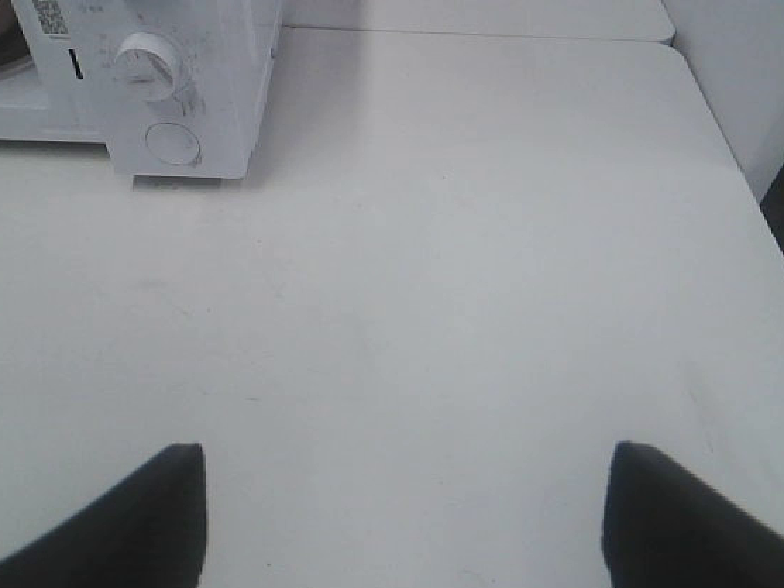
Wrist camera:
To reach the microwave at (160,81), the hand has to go left.
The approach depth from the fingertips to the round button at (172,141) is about 39.7 centimeters.
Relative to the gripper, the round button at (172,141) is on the left.
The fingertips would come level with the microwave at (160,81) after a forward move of 35.6 centimeters.
